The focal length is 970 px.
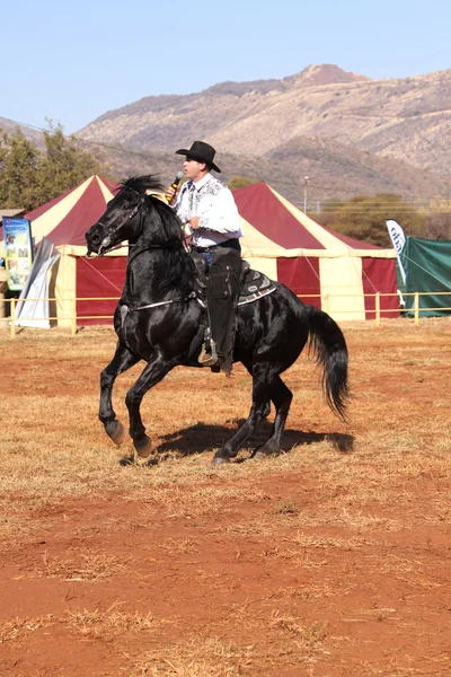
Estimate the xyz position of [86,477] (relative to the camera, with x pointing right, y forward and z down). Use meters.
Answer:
(-1.15, 7.97, 1.15)

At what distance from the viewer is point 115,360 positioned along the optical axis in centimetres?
852

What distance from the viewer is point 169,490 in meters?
7.43

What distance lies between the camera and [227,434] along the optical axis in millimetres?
10422

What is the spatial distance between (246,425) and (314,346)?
131 centimetres

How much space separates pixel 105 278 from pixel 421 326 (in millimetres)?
9003

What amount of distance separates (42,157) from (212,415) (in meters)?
50.6

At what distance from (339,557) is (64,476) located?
3.13m

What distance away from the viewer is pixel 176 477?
26.0 feet

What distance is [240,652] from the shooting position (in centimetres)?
402

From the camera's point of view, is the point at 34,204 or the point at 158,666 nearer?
the point at 158,666

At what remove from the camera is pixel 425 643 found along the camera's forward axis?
416 centimetres

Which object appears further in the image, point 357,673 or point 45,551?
point 45,551

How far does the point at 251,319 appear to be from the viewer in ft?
29.1

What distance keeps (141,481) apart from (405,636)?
3809 mm

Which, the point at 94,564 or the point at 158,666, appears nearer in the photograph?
the point at 158,666

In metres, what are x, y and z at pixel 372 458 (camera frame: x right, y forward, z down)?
(1.34, 8.79, 1.09)

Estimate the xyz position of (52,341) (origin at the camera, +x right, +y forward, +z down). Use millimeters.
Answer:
(-4073, 22719, 66)

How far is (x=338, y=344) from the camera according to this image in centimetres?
963

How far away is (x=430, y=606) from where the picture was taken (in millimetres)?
4688

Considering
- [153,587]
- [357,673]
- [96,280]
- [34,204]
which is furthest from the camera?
[34,204]

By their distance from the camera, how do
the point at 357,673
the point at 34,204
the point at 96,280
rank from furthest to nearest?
the point at 34,204 → the point at 96,280 → the point at 357,673

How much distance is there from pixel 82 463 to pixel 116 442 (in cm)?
35
